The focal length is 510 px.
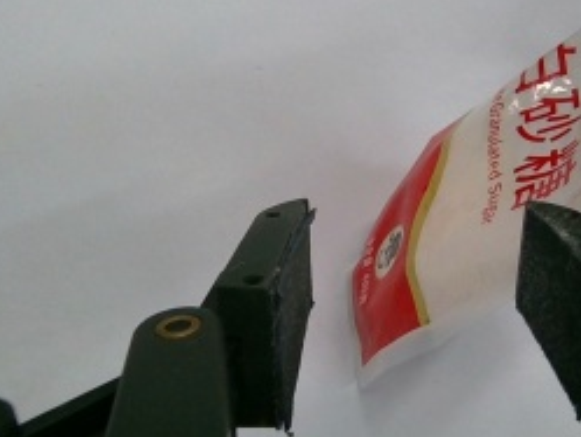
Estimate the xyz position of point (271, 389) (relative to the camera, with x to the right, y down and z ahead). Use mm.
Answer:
(-3, 27, 81)

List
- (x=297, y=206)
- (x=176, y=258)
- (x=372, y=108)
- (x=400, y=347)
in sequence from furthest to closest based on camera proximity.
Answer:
(x=372, y=108) > (x=176, y=258) > (x=400, y=347) > (x=297, y=206)

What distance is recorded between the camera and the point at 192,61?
261mm

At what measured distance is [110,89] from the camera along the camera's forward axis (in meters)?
0.239

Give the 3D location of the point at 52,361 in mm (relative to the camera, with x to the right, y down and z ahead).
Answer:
(-78, 48, 180)

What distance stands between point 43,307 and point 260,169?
104 millimetres

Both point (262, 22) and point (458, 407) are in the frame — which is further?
point (262, 22)

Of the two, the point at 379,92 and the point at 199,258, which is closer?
the point at 199,258

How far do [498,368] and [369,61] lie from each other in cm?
18.8

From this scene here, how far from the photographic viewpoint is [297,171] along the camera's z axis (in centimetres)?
24.8

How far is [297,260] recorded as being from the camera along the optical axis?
9.7 cm

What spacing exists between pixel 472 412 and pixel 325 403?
0.232 ft

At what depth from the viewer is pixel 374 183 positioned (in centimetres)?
26.0

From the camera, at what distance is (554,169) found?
139 mm

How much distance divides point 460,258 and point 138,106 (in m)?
0.160

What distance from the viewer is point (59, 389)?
176 mm

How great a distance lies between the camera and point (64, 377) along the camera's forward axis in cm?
17.8

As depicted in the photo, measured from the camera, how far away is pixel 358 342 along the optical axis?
0.215 meters

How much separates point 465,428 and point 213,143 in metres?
0.170

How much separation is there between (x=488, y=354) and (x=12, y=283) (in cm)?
19.9

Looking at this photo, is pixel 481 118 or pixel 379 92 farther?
pixel 379 92

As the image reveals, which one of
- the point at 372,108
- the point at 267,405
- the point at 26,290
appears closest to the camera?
the point at 267,405

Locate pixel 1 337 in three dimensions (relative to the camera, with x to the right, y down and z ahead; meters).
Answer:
(-0.094, 0.039, 0.180)
